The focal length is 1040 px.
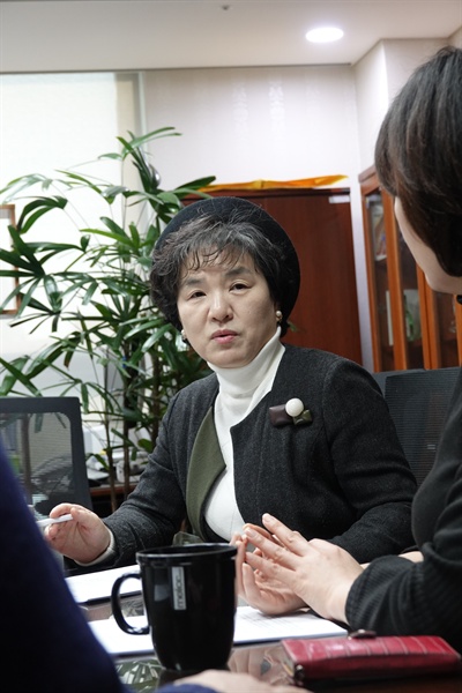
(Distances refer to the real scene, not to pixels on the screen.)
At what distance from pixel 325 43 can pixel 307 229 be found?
1.03 metres

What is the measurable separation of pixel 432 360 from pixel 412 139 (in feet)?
13.7

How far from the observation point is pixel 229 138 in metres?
6.10

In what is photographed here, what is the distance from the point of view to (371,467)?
1.64 m

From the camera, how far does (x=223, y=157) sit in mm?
6082

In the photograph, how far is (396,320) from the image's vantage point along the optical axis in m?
5.53

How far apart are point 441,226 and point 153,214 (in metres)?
4.84

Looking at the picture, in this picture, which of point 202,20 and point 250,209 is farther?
point 202,20

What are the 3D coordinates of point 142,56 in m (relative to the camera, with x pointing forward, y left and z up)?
(5.73, 0.49, 1.61)

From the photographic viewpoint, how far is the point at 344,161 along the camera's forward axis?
6.25 meters

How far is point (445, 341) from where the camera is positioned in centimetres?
514

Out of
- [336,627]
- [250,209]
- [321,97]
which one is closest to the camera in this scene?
[336,627]

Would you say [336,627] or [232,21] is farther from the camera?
[232,21]

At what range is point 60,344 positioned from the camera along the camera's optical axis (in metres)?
4.10

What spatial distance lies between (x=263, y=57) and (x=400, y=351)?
6.15ft

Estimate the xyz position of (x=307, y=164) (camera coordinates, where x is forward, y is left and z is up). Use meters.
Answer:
(6.19, -0.46, 1.09)

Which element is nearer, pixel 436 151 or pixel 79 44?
pixel 436 151

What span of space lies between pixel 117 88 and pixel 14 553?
5676 millimetres

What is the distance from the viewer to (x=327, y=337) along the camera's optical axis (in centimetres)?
585

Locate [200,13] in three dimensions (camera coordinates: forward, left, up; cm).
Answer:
(508, 15, 163)

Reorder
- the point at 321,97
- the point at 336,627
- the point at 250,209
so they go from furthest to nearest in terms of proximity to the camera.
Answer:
the point at 321,97 → the point at 250,209 → the point at 336,627

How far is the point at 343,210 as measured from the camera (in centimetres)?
590

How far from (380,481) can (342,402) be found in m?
0.15
